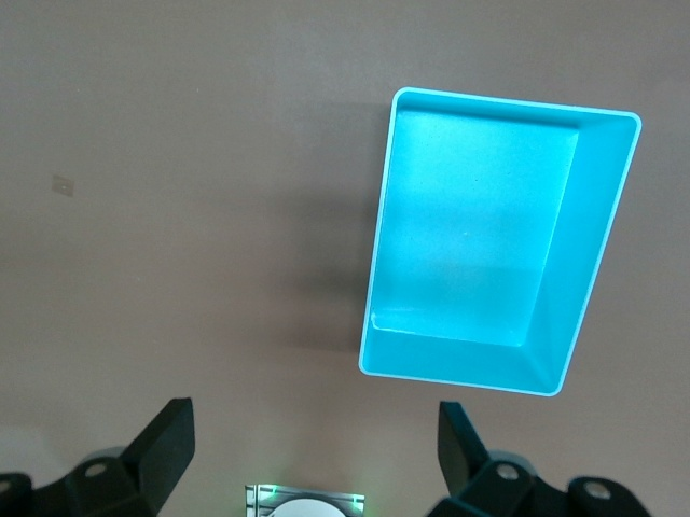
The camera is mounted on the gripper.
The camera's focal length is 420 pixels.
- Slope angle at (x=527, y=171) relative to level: 1 degree
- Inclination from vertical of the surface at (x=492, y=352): 5 degrees
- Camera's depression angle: 72 degrees
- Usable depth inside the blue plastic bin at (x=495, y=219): 9.6 cm
